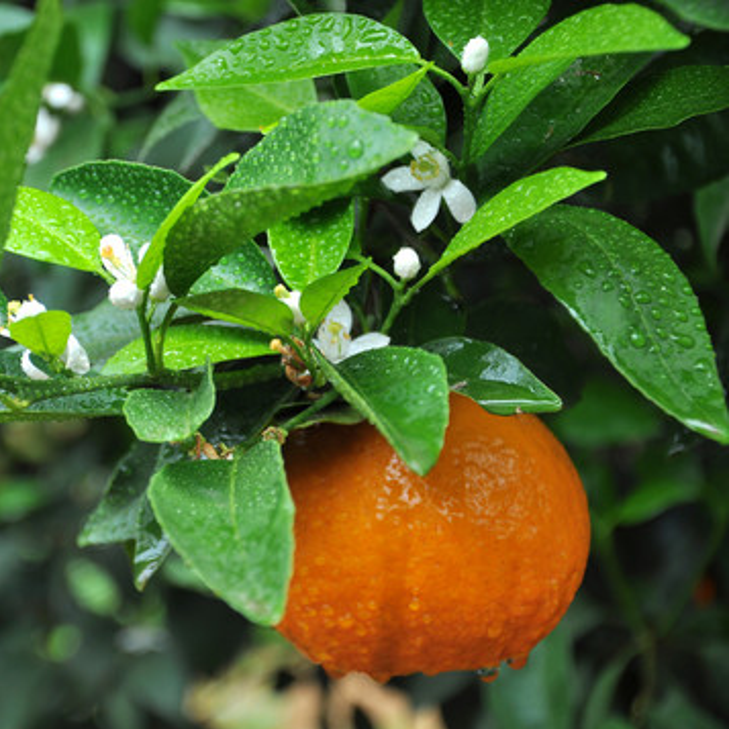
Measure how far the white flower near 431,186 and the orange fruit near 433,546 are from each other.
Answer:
about 85 mm
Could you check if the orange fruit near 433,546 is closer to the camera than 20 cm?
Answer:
no
